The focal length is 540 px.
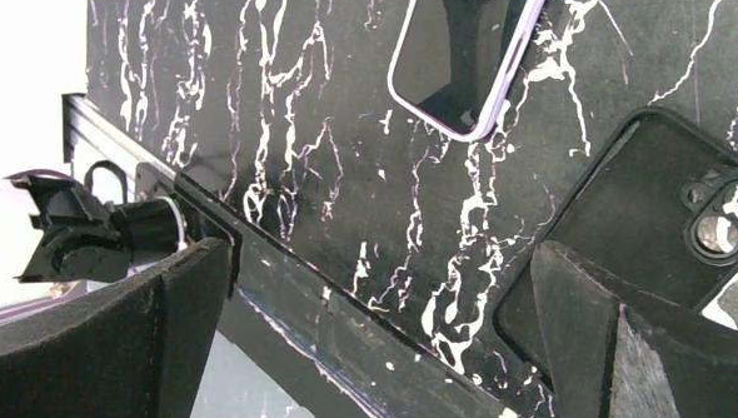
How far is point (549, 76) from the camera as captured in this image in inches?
10.48

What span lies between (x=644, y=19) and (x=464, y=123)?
0.332 ft

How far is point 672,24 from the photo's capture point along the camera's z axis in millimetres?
223

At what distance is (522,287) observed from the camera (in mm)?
296

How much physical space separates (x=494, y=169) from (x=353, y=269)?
0.141m

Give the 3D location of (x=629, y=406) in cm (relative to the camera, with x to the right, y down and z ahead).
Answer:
(4.2, 3.2, 8.6)

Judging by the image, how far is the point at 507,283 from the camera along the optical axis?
0.994ft

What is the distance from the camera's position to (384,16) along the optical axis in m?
0.336

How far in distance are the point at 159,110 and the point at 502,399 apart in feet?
1.446

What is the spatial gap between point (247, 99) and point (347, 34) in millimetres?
130

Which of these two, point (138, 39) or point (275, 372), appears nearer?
point (275, 372)

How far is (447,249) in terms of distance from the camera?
0.329m

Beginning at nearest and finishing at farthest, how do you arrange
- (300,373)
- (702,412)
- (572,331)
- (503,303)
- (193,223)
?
(702,412) → (572,331) → (503,303) → (300,373) → (193,223)

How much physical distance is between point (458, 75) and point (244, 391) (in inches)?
14.98

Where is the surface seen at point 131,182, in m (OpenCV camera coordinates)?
(-0.270, -0.031, 0.639)

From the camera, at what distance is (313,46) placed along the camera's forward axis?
15.24 inches

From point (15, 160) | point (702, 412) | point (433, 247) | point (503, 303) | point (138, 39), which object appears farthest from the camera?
point (15, 160)

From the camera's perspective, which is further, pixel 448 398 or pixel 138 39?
pixel 138 39

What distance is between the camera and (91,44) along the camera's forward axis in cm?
66.7

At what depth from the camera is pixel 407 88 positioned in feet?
1.042

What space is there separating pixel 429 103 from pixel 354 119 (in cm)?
7.6

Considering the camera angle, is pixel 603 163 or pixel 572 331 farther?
pixel 603 163

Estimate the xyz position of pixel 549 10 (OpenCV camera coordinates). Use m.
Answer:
(0.090, -0.099, 0.260)
